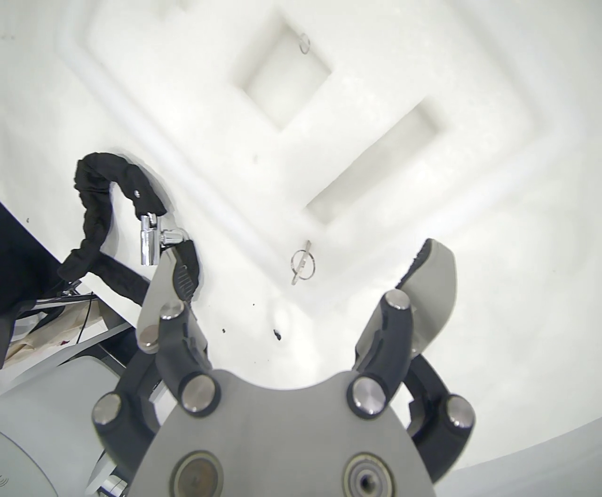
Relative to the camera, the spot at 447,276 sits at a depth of 9 centimeters.
